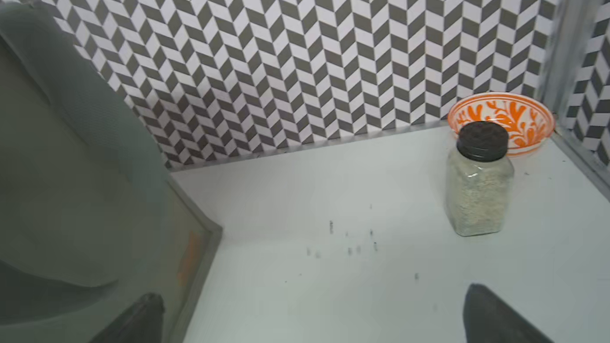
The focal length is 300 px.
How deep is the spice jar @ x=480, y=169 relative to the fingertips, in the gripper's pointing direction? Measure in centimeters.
17.6 cm
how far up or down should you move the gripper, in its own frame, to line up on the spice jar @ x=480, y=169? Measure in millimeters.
down: 65 mm
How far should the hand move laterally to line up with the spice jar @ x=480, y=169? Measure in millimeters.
right: 184 mm
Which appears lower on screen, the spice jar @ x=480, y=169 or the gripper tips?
the gripper tips
